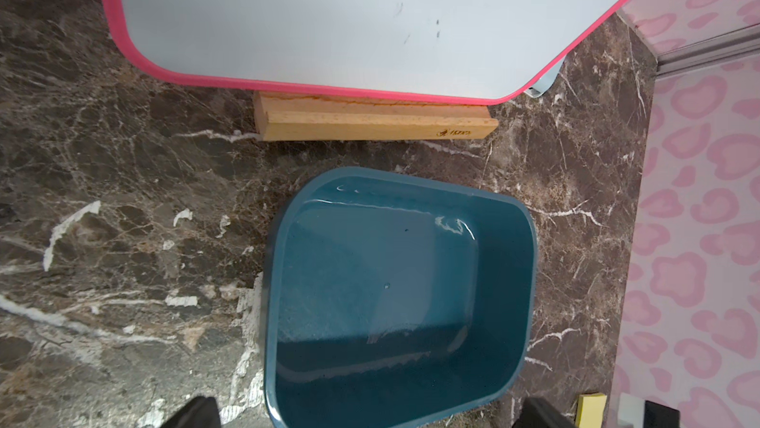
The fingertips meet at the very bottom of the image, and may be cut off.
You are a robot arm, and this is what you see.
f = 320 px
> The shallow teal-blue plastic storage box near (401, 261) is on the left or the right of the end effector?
Right
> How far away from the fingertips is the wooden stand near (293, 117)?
14.3cm
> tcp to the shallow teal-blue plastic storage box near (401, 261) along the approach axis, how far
19.1cm
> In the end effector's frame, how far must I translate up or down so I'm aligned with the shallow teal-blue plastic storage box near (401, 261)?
Down: 6.9cm
